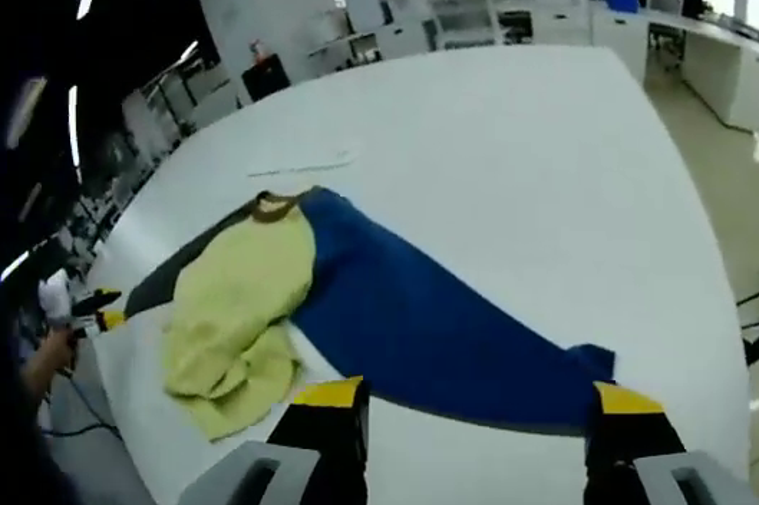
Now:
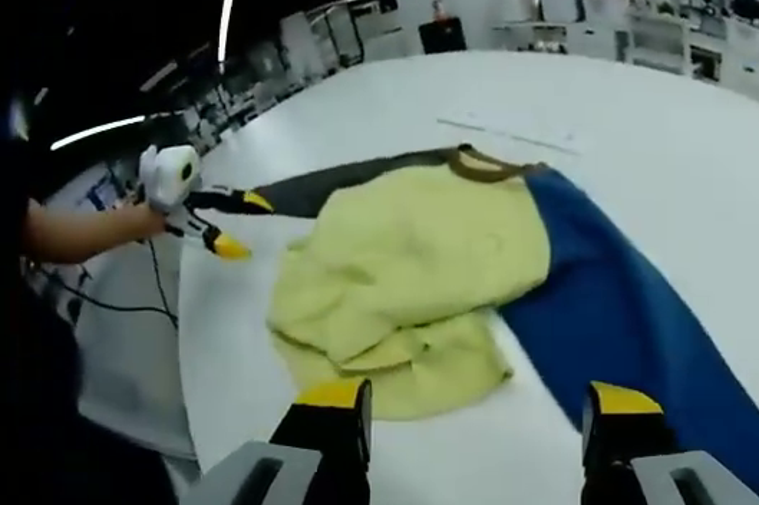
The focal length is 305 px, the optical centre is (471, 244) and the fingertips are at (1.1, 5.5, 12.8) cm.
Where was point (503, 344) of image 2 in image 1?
[296, 343]
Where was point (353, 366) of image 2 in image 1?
[215, 394]
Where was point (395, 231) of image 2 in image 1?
[219, 287]
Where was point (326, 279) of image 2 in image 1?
[188, 342]
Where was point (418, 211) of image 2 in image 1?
[232, 264]
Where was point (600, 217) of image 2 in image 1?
[357, 216]
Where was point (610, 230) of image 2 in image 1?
[364, 224]
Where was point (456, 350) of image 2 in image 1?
[271, 359]
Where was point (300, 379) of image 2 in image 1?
[203, 421]
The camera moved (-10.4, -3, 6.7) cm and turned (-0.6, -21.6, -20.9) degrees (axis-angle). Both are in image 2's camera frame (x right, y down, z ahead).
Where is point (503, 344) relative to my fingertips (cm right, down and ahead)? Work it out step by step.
In image 1: (296, 343)
Lens distortion: too large to triangulate
Estimated depth ≈ 20.6 cm
Right of the camera ≈ 2.3 cm
Down from the camera ≈ 7.0 cm
Offset = (right, down, depth) − fingertips = (2.3, 7.0, 20.6) − (1.1, 5.5, 12.8) = (1.2, 1.5, 7.8) cm
Between the fingers? no
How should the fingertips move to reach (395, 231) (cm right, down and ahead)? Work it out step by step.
In image 1: (219, 287)
Lens distortion: too large to triangulate
Estimated depth ≈ 30.9 cm
Right of the camera ≈ -7.9 cm
Down from the camera ≈ -1.3 cm
Offset = (right, down, depth) − fingertips = (-7.9, -1.3, 30.9) − (1.1, 5.5, 12.8) = (-9.0, -6.8, 18.1) cm
Between the fingers? no
